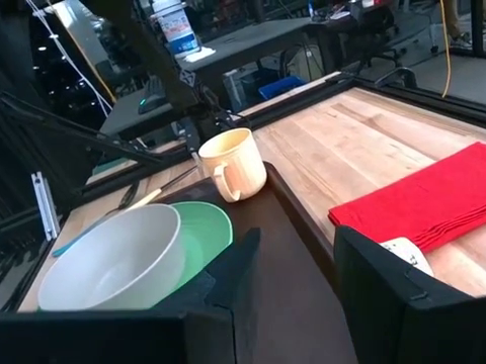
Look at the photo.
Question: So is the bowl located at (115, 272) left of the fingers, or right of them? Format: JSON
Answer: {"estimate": "left"}

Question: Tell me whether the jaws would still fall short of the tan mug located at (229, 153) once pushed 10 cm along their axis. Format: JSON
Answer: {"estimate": true}

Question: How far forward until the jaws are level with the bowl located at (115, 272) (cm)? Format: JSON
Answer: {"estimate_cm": 27.3}

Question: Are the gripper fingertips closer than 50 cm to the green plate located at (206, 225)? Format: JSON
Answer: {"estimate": true}

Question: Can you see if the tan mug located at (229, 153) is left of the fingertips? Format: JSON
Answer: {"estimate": true}

